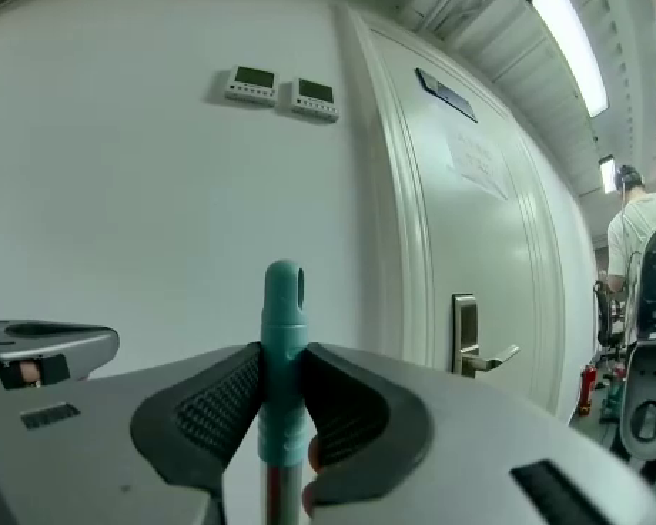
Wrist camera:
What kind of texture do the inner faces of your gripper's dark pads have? They have a bumpy, grid-like texture.
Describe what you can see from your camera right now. A gripper with dark pads is holding the teal end of a pole in front of a plain white wall. Two small control panels with screens are mounted on the wall, next to a closed pale door with a lever handle. On the right, a person in a light top and a dark cap stands further back, under bright ceiling lights.
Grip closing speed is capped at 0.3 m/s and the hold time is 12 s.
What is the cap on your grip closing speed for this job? The grip closing speed is capped at 0.3 m/s.
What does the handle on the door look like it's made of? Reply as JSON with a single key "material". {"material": "metal"}
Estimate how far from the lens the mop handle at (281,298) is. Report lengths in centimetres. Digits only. 10.2
